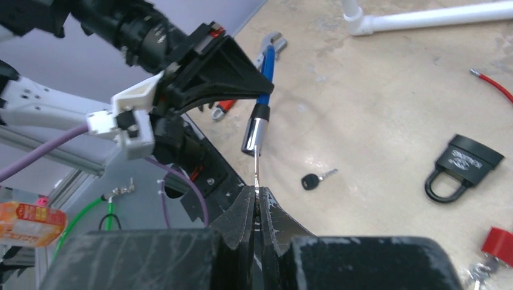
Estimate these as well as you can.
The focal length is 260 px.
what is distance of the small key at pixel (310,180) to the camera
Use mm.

about 434 mm

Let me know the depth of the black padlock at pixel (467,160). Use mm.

about 323 mm

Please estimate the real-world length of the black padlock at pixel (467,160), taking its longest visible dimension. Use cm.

about 8.6 cm

